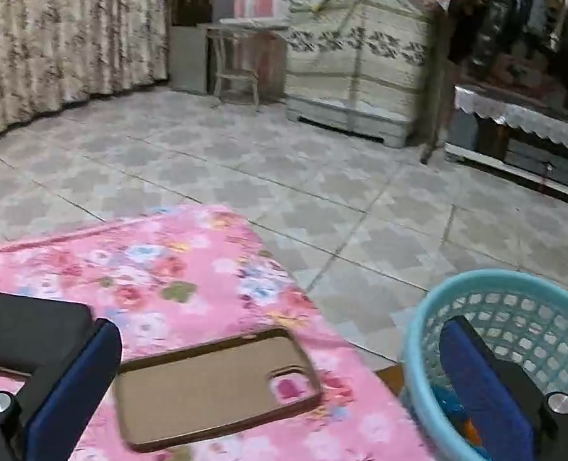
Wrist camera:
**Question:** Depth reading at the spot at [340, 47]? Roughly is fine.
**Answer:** Maybe 1.9 m.

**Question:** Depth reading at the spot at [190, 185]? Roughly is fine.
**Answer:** Maybe 1.5 m.

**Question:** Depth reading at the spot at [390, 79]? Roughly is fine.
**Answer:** Maybe 1.8 m.

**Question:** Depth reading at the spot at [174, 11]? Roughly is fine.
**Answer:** Maybe 2.5 m.

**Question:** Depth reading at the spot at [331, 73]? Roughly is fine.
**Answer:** Maybe 2.0 m.

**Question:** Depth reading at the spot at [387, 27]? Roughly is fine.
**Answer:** Maybe 1.7 m.

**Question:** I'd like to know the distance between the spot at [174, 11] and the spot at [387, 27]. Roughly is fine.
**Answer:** Straight line: 1.7 m.

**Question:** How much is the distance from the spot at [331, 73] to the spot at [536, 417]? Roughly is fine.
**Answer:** Estimated: 2.1 m.

